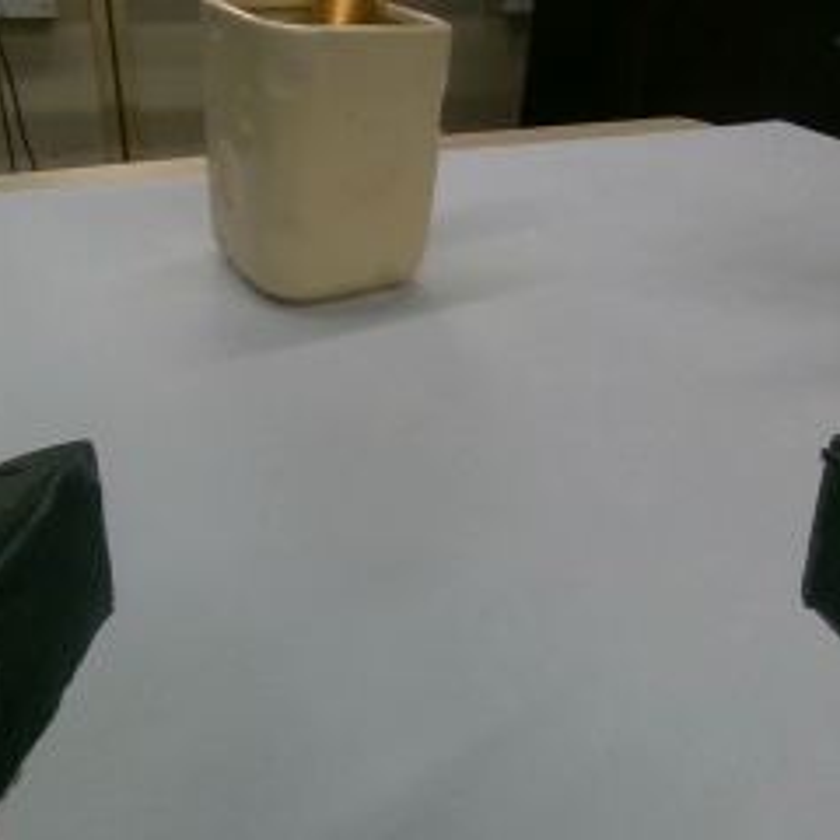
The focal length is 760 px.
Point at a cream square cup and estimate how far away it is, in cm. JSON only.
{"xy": [323, 92], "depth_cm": 27.0}
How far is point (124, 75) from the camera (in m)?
1.379
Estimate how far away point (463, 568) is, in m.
0.207
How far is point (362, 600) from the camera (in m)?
0.195
